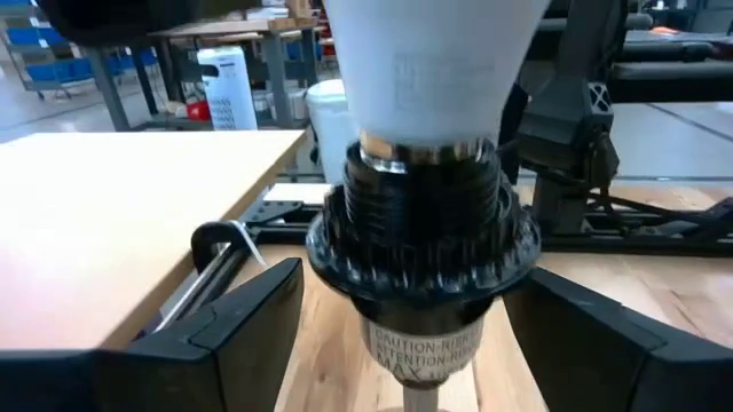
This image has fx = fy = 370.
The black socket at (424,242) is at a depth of 7.3 centimeters.
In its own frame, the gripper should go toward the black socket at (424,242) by 0.1 centimeters to the right and 2.4 centimeters up.
